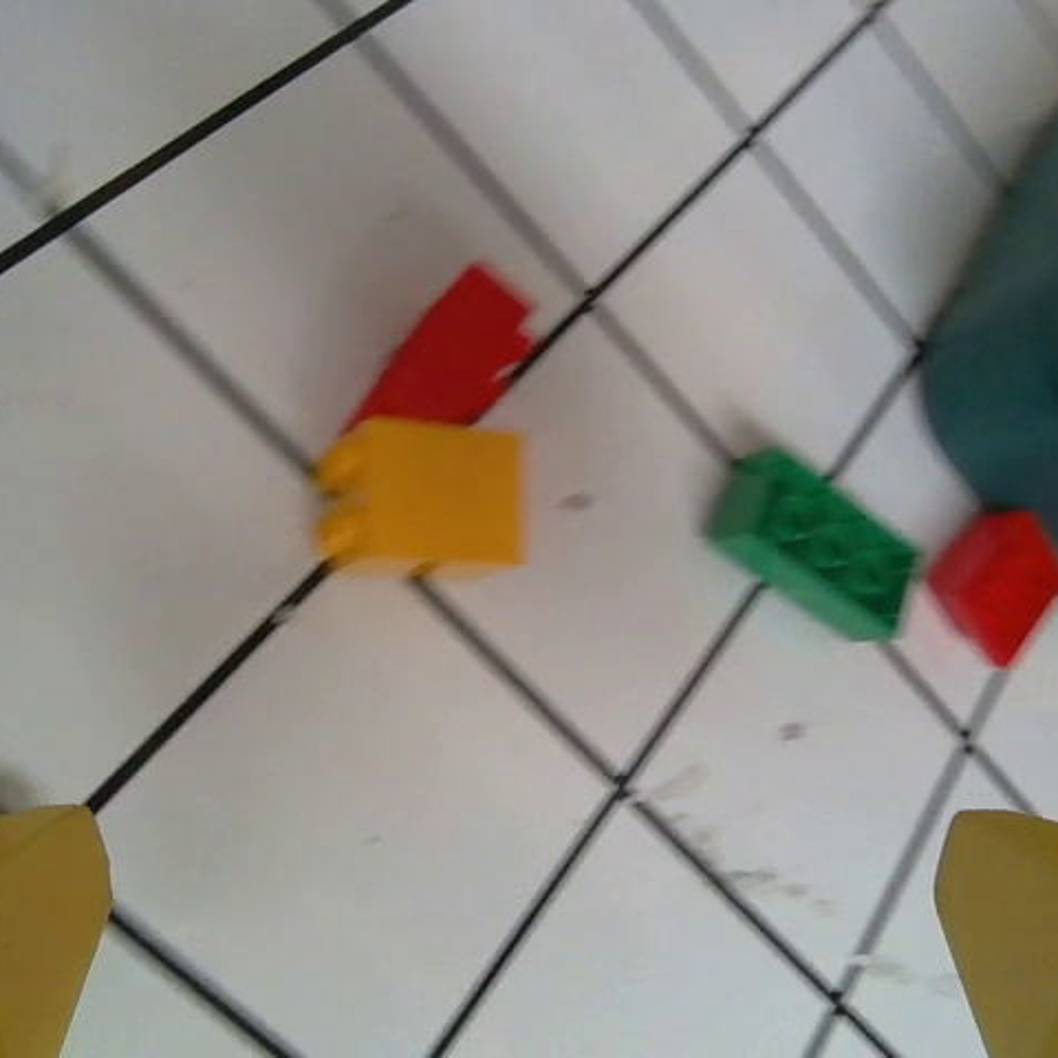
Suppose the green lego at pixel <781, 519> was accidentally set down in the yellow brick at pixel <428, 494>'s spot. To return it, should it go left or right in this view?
right
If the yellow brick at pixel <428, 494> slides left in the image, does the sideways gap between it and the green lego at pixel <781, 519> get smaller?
no
